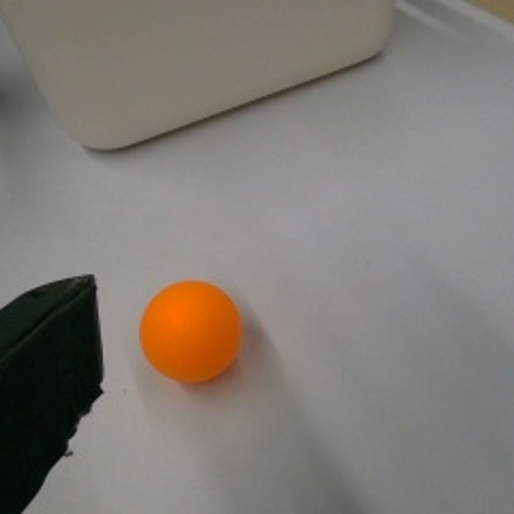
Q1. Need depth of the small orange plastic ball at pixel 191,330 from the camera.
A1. It's about 17.2 cm away.

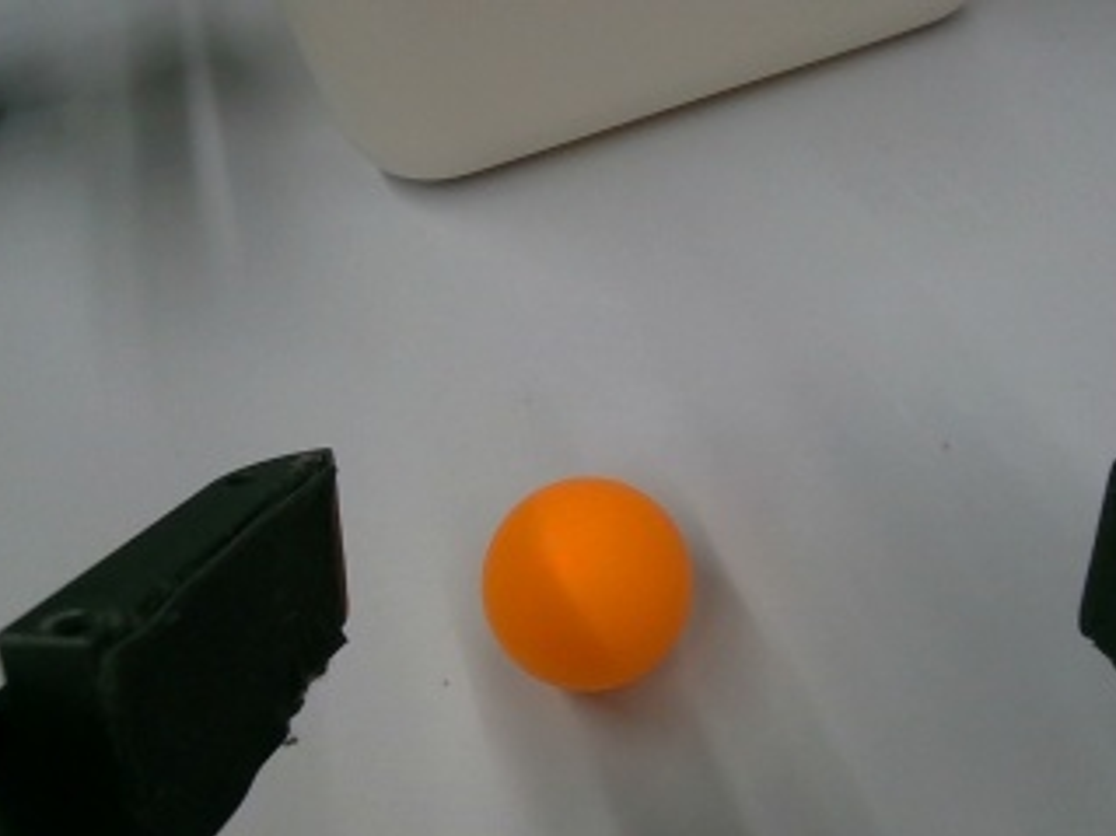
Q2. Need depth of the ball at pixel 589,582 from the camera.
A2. It's about 13.3 cm away.

